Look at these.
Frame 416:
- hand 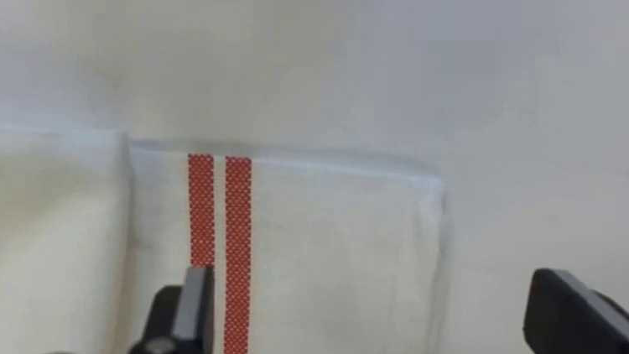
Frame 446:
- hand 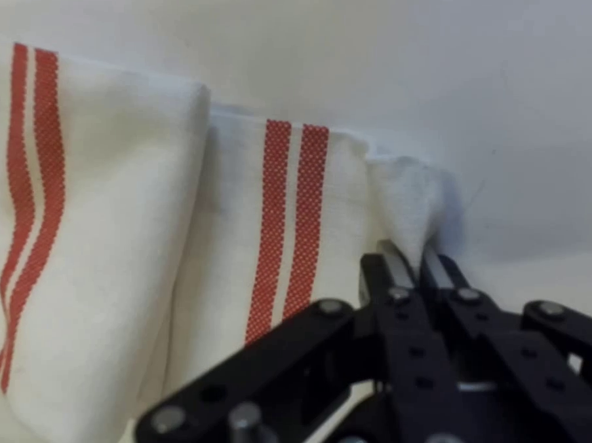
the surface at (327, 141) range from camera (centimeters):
18.1
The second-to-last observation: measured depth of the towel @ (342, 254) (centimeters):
23.6
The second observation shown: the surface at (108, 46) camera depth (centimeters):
21.7
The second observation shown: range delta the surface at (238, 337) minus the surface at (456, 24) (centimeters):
4.9
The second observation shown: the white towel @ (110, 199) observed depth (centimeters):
19.2
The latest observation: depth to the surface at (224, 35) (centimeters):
19.4
